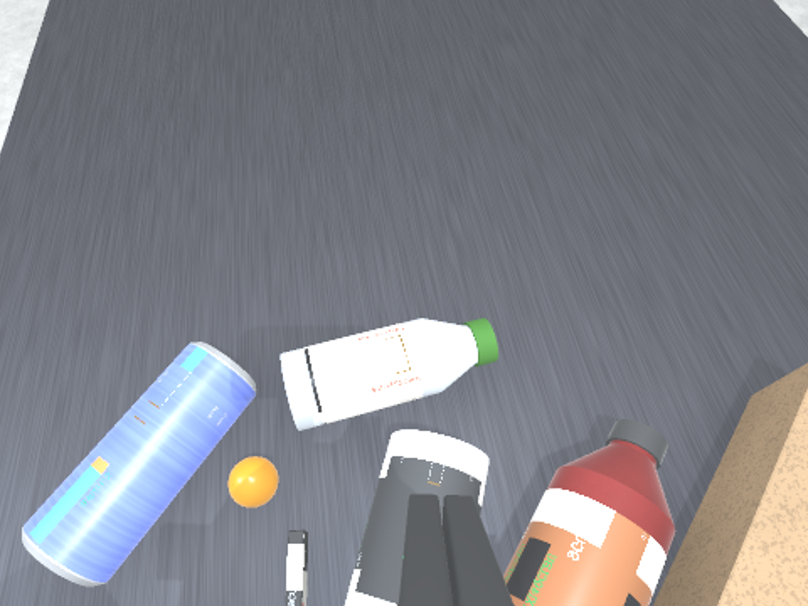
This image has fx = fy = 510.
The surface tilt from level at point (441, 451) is 2 degrees.
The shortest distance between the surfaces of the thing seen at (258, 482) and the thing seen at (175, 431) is 1.8 centimetres.
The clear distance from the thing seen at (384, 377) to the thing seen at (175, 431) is 2.1 centimetres.
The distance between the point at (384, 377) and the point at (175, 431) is 12.1 centimetres.
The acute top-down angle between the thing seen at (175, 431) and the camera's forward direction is 30 degrees.
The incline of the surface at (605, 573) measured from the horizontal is 3 degrees.
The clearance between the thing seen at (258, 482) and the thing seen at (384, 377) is 2.4 centimetres.
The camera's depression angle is 60 degrees.
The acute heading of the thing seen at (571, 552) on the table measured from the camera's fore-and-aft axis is 32 degrees.
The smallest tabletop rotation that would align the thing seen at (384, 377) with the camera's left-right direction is 16 degrees.
